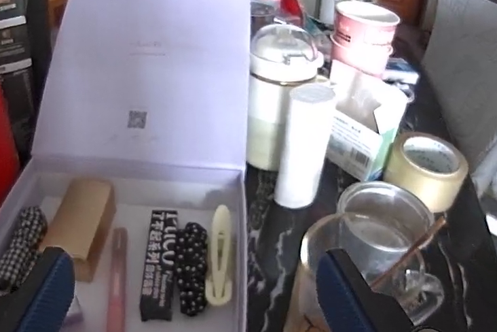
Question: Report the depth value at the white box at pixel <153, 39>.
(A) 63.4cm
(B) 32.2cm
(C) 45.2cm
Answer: C

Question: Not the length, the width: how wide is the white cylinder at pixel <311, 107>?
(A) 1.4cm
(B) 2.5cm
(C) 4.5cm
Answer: C

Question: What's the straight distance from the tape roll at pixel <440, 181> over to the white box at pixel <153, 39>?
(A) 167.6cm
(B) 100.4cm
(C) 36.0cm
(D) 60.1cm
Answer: C

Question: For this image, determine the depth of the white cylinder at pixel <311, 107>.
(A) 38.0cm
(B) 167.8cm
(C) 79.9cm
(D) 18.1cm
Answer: A

